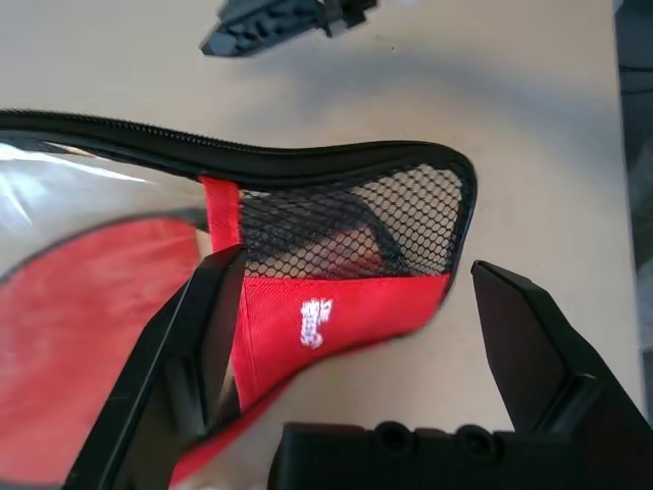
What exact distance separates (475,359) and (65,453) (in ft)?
0.773

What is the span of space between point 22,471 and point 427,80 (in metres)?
0.405

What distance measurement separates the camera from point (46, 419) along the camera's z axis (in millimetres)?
226

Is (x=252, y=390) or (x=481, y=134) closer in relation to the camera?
(x=252, y=390)

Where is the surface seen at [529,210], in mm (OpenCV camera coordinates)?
(152, -28, 302)

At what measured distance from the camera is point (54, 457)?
216 mm

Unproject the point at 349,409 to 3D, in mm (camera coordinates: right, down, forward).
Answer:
(13, 93, 231)

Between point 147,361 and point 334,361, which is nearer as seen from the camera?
point 147,361

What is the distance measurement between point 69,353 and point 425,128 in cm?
30.9

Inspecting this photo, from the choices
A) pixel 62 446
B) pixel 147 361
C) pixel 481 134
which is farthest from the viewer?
pixel 481 134

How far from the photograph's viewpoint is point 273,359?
23.0 cm

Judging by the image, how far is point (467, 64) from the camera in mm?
378

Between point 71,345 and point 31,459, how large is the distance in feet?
0.203

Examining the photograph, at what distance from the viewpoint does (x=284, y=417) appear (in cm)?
23.3

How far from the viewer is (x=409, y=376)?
9.30 inches

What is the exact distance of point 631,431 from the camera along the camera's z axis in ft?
0.222

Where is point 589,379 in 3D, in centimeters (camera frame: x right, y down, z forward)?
(4.9, 2.5, 7.5)

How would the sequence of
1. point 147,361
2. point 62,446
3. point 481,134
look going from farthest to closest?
point 481,134 > point 62,446 > point 147,361

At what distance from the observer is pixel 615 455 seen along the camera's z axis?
0.070 metres

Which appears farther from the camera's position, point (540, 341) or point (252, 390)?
point (252, 390)

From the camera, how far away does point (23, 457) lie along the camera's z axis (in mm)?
217

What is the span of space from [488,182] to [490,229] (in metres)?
0.043
